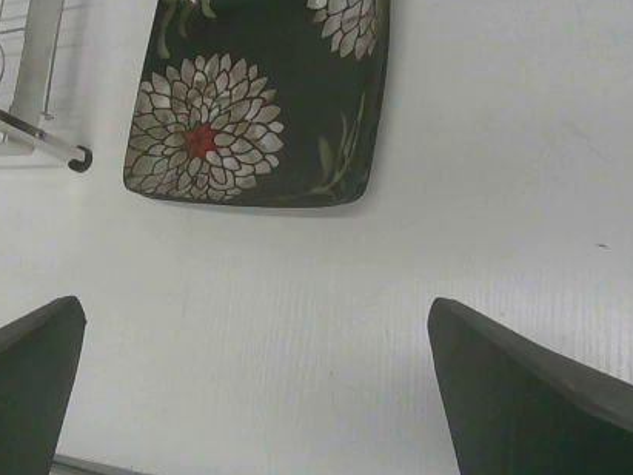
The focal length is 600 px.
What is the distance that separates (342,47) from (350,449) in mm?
278

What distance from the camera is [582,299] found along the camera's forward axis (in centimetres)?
37.0

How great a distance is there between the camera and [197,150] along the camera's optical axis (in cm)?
45.8

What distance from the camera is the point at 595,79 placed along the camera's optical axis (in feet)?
1.284

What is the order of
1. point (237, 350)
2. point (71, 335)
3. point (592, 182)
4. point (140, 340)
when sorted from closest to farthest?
point (71, 335), point (592, 182), point (237, 350), point (140, 340)

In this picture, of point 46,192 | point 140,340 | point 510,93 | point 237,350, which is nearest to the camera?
point 510,93

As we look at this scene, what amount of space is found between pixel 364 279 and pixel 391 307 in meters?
0.027

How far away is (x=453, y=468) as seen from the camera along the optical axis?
376 millimetres

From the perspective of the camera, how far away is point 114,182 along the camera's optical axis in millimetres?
505

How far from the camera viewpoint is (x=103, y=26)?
54.3 cm

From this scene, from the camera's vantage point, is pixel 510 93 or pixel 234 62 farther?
pixel 234 62

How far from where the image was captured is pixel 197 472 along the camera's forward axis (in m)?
0.430

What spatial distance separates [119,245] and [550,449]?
447 millimetres

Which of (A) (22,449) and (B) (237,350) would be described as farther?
(B) (237,350)

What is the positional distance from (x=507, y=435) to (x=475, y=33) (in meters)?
0.369

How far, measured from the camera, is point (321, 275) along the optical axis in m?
0.427

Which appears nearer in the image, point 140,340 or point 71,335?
point 71,335

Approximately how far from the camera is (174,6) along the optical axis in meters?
0.479

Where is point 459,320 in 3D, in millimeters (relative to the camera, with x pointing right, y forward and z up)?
(30, 131, -18)

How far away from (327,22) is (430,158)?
127 millimetres

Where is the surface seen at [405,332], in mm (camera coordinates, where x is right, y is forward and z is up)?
(58, 400, -62)

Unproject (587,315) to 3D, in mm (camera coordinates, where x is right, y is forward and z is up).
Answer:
(158, 368, -46)

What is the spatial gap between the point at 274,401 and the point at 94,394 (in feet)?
0.524
